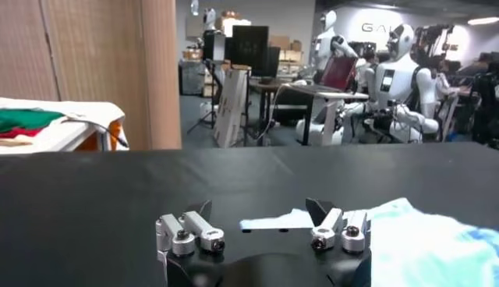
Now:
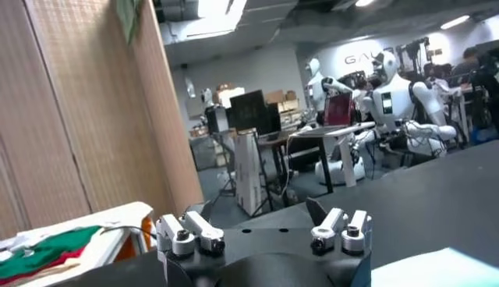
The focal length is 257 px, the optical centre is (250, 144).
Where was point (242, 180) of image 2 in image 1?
[224, 115]
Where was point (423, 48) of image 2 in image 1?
[444, 36]
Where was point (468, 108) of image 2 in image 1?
[457, 111]
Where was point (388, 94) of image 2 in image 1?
[392, 72]
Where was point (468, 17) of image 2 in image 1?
[497, 20]
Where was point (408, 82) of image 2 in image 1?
[416, 65]
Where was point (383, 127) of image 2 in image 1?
[374, 104]
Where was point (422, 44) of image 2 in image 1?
[445, 30]
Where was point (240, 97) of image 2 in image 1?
[244, 30]
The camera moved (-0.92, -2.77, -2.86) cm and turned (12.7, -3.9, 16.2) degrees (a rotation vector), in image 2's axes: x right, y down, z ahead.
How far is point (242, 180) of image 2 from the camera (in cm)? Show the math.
Same point in image 1: (224, 115)
Lens distortion: small
With the camera's turn undone = (224, 115) rotated by (-12.7, 3.9, -16.2) degrees = (242, 177)
Disparity in y = 177 - 180 = -3 px, too small to triangulate
Depth by eye ≈ 283.8 cm
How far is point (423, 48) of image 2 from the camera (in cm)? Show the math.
Same point in image 1: (444, 36)
Lens distortion: small
With the camera's turn undone = (444, 36) rotated by (-12.7, 3.9, -16.2) degrees = (425, 45)
Disparity in y = 45 - 48 = -3 px, too small to triangulate
Depth by eye ≈ 224.6 cm
